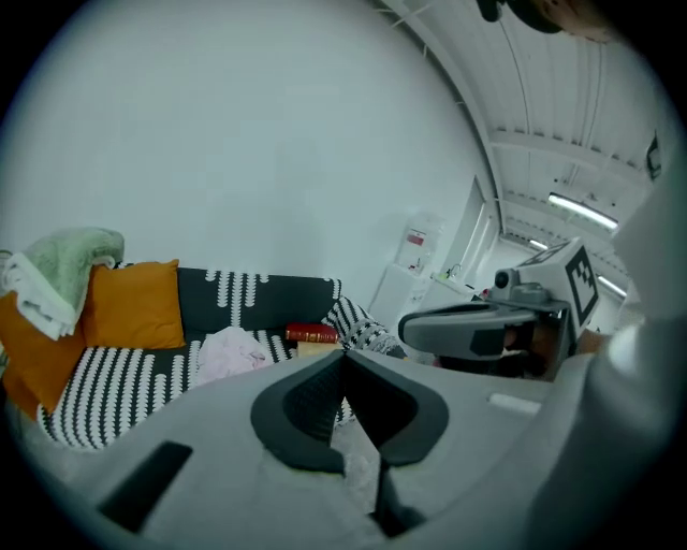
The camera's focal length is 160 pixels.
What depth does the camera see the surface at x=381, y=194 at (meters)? 1.043 m.
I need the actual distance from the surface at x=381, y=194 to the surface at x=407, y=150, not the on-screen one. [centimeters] 42.9 cm.
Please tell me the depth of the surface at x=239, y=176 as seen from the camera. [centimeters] 58.4 cm.
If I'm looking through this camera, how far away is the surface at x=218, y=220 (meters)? 0.607 m.
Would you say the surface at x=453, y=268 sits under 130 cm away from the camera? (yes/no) No.
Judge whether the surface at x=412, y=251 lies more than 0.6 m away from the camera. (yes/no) Yes.
